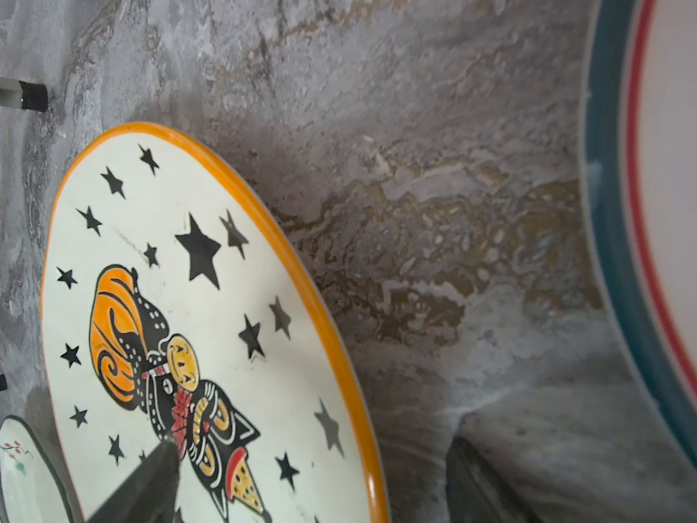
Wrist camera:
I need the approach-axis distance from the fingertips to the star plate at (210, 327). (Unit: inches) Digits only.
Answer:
1.7
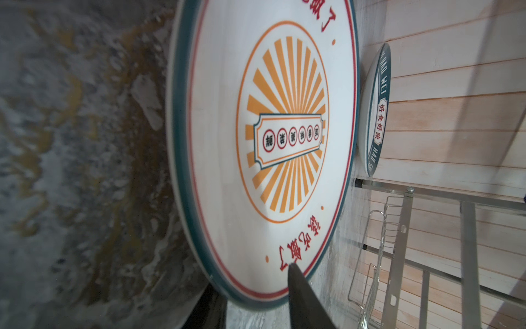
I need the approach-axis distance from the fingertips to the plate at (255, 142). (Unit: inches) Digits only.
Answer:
1.3
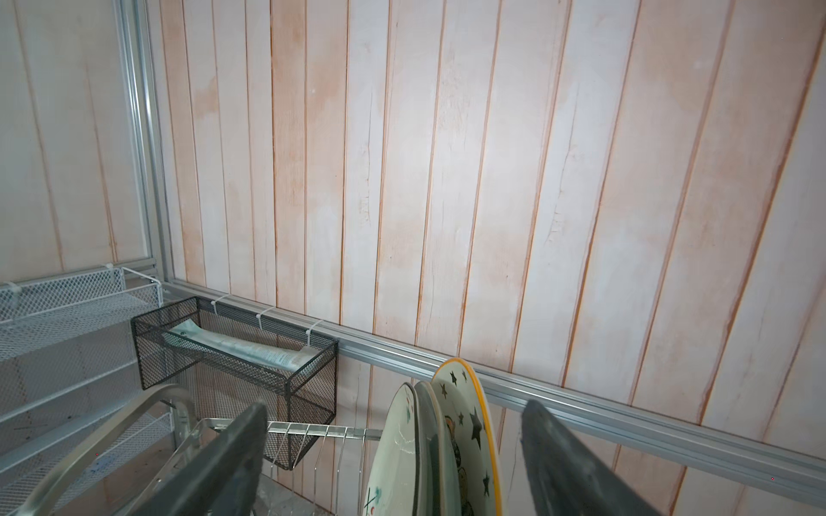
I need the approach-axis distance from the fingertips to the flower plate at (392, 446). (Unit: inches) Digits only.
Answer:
4.7
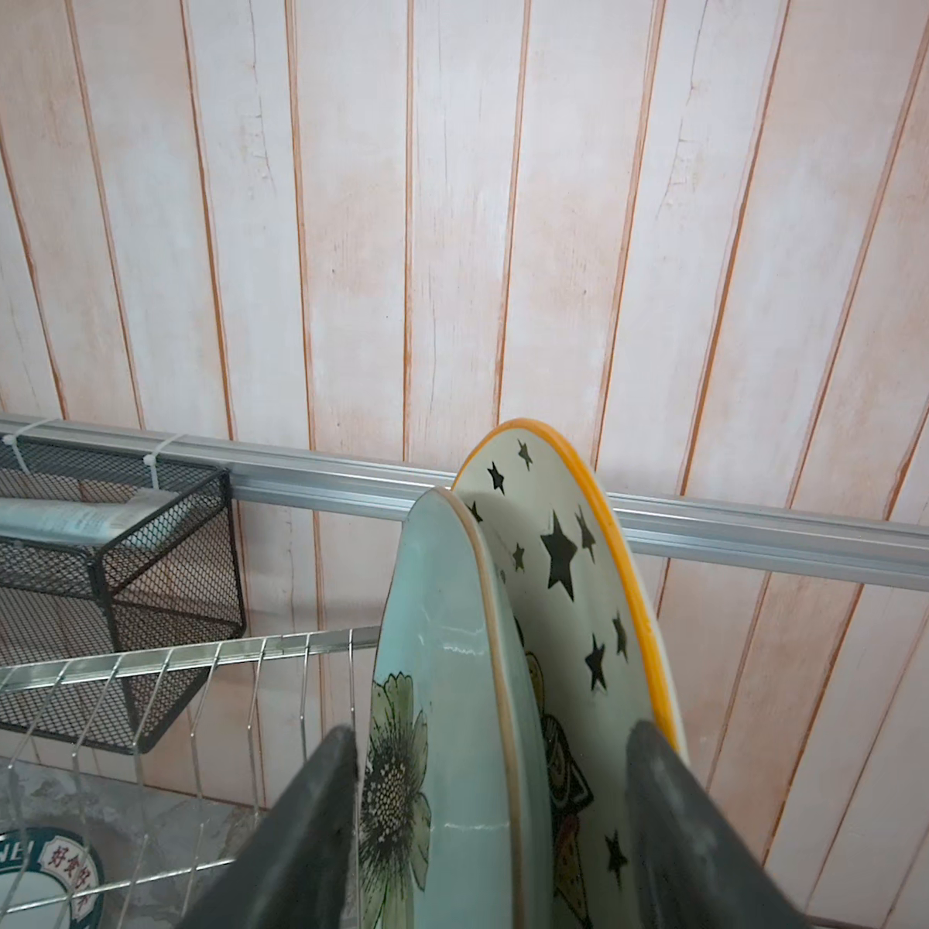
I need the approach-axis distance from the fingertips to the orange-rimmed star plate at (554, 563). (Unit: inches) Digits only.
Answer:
2.6
